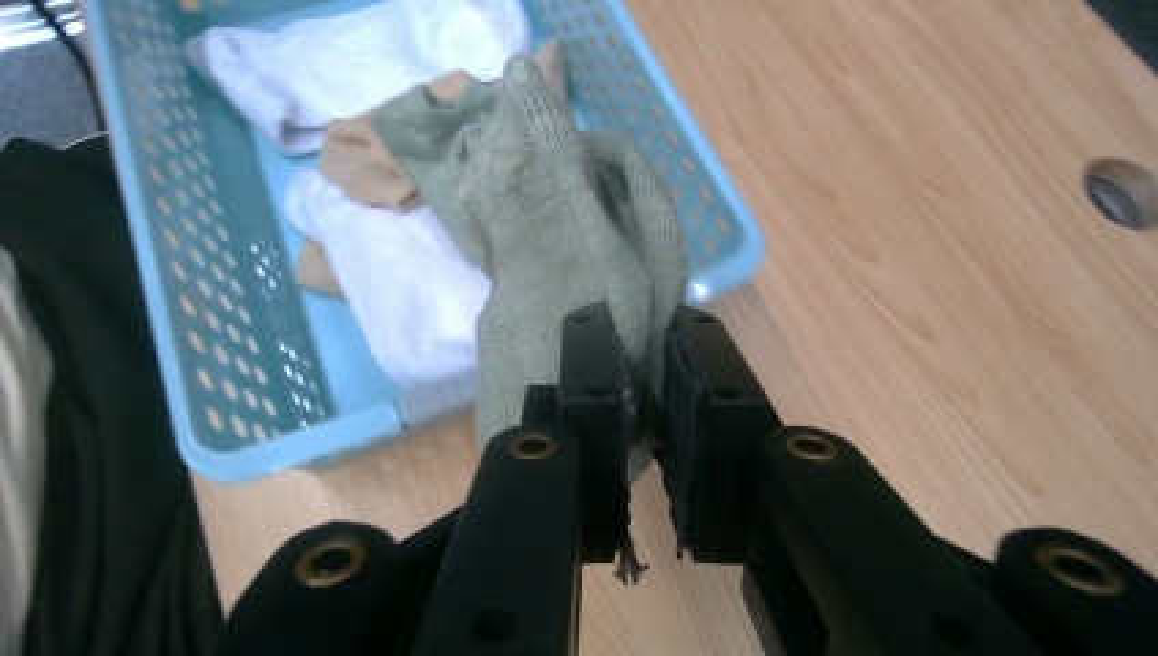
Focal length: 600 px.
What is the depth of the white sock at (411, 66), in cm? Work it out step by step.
Physical size ≈ 16.0 cm
Opposite edges: (229, 95), (525, 49)
Size in the image = √((525 - 229)² + (95 - 49)²) = 300 px
Depth = focal length · physical size / size in the image = 600 · 16.0 / 300 = 32.0 cm
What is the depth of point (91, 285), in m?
0.29
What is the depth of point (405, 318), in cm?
26.2
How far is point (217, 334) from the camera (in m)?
0.23
